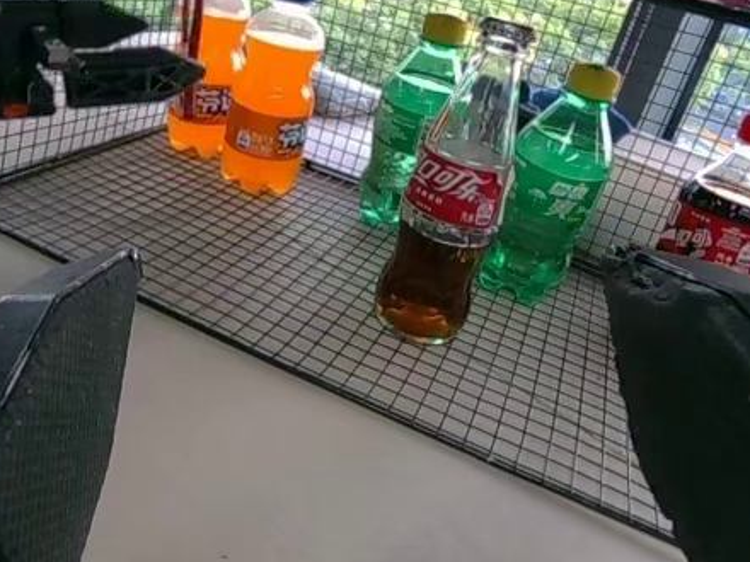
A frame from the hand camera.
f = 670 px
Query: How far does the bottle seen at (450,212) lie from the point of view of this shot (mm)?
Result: It's roughly 343 millimeters from the lens.
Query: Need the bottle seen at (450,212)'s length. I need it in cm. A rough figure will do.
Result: About 18 centimeters, I think.
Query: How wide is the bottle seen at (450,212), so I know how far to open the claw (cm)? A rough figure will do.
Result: About 4 centimeters.
